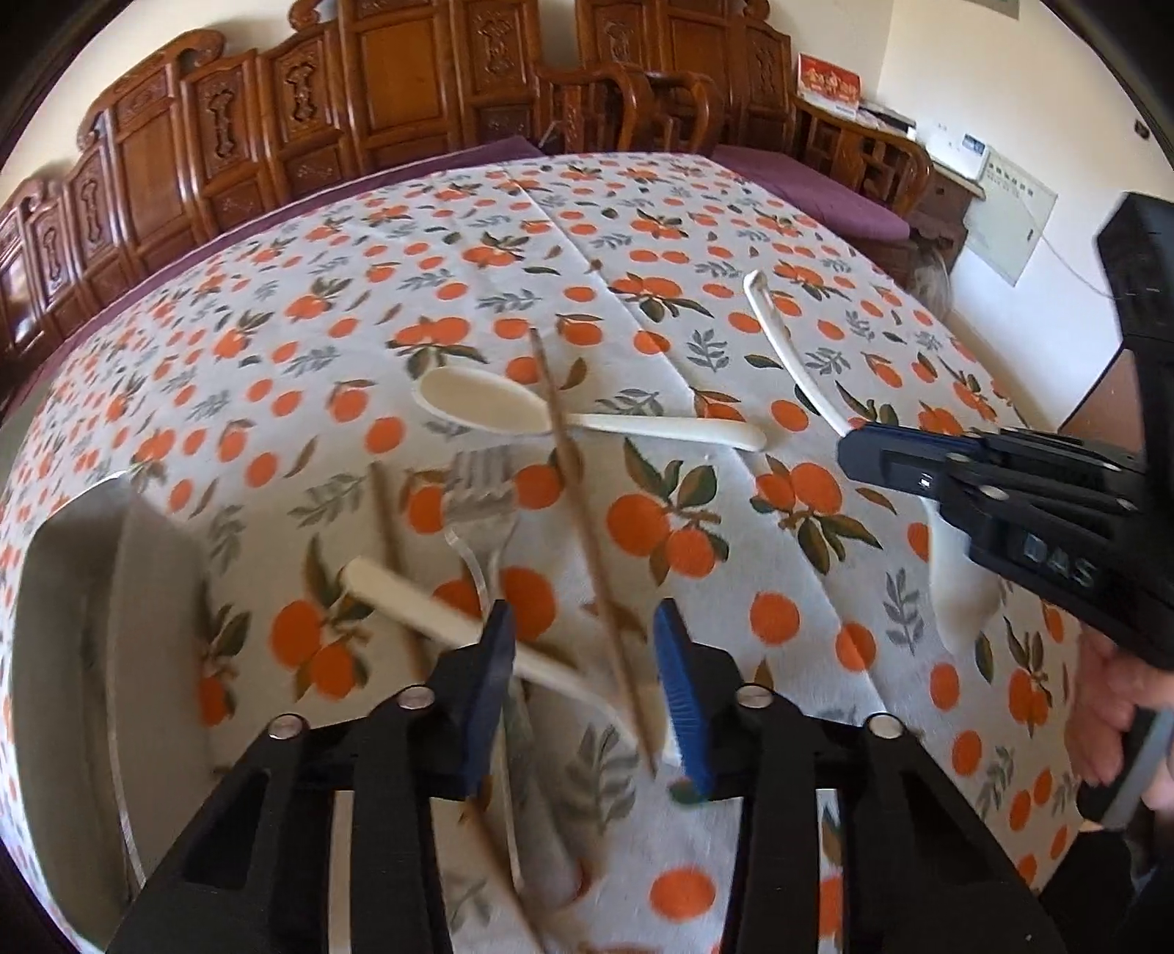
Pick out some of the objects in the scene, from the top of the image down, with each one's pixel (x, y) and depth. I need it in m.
- purple seat cushion: [514, 147]; 0.795 m
- purple seat cushion: [849, 214]; 0.689 m
- silver fork: [480, 508]; 0.157 m
- wooden chopstick: [420, 660]; 0.142 m

